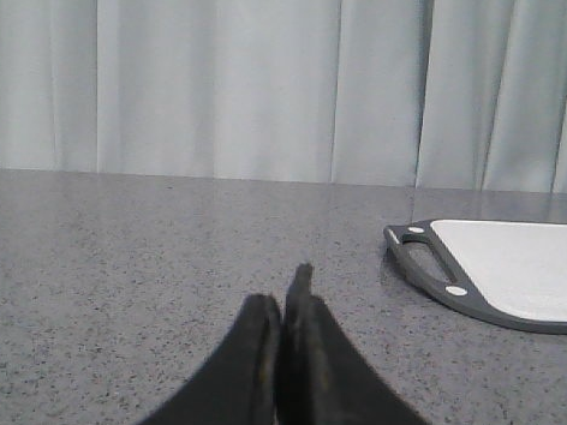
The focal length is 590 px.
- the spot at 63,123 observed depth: 78 cm
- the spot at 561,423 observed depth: 30 cm
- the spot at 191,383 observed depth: 8 cm
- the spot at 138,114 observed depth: 78 cm
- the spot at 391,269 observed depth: 49 cm
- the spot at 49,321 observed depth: 38 cm
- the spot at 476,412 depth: 30 cm
